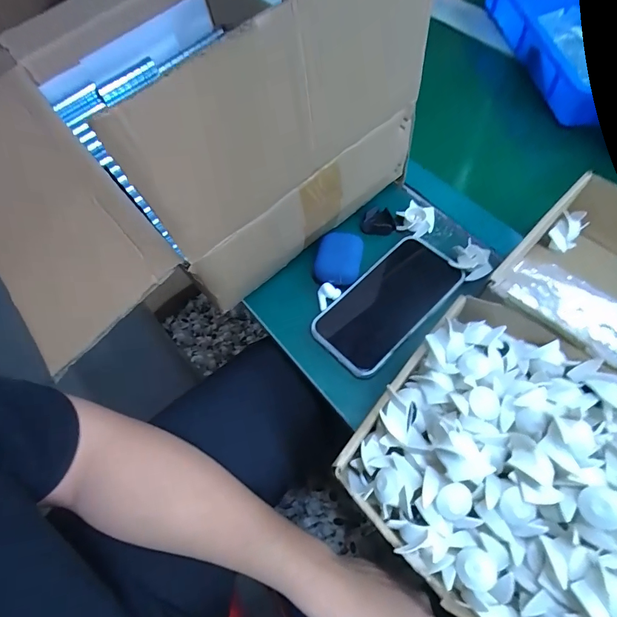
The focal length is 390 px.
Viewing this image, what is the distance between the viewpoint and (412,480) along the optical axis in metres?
0.27

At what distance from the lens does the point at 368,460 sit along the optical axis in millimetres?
300

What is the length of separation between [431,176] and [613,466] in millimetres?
391

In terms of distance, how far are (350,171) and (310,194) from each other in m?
0.06

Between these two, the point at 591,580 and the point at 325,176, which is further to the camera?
the point at 325,176

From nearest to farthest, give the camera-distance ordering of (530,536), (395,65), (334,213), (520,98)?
(530,536) < (395,65) < (334,213) < (520,98)

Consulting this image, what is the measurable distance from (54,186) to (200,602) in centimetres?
46.7

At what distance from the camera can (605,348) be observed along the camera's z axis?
0.38 m

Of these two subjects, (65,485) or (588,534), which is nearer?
(588,534)

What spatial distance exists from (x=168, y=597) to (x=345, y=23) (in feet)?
1.69

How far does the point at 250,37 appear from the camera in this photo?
215 millimetres

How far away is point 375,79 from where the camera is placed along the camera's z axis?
12.78 inches

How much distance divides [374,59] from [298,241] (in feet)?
0.57

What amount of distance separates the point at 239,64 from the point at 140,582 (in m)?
0.43

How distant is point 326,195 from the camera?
37.9cm

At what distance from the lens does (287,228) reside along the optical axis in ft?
1.24

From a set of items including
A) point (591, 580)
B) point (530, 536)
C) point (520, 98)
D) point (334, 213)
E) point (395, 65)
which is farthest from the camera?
point (520, 98)

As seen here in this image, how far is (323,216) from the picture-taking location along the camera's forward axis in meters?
0.40

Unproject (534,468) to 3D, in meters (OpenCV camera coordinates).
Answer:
(0.148, 0.105, 0.253)

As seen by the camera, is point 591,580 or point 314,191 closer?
point 591,580

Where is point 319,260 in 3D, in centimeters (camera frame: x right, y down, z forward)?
(1.2, -5.3, 42.8)

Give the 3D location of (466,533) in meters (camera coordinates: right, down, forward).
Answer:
(0.112, 0.159, 0.273)

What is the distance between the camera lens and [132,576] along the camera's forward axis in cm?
34.7
